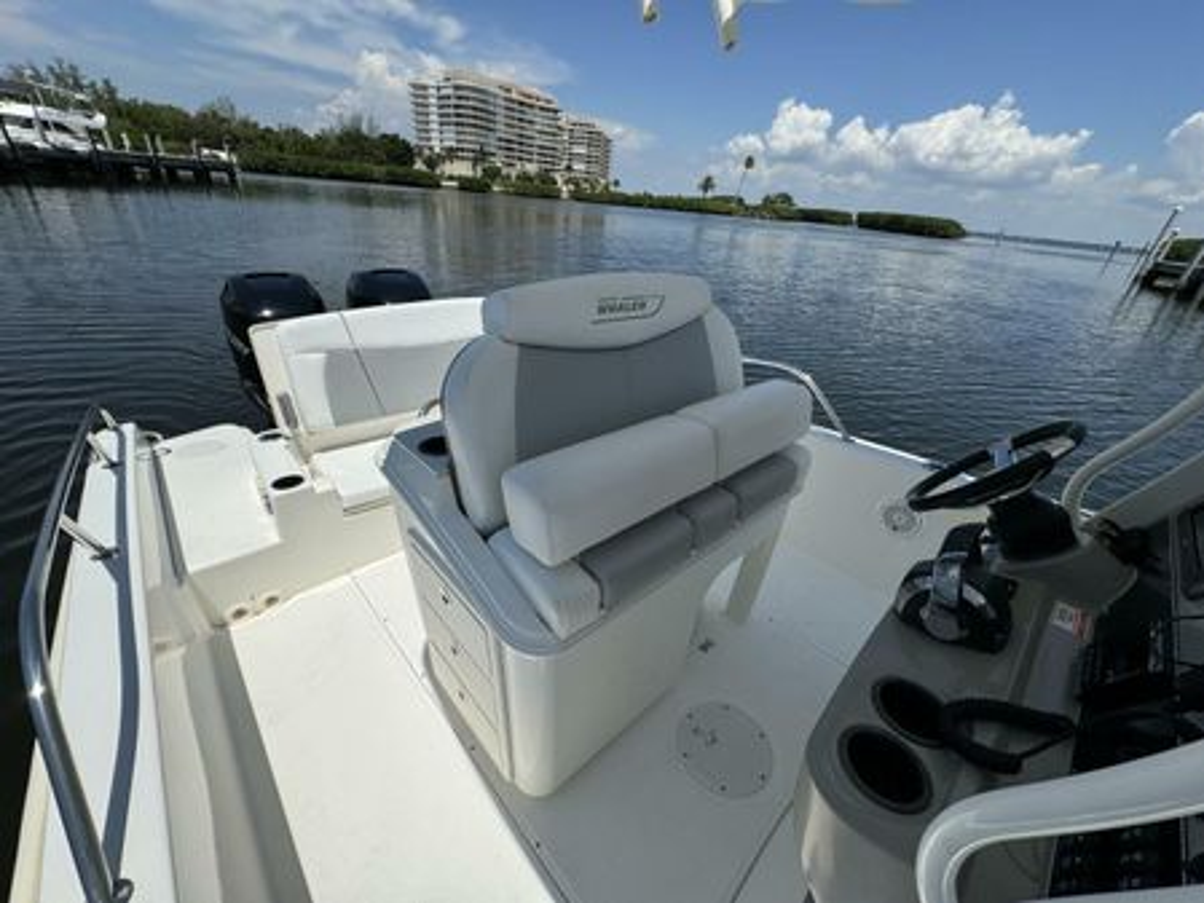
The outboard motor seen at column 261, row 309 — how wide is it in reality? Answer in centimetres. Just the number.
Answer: 57.8
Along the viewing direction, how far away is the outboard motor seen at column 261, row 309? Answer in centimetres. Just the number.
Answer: 299.0
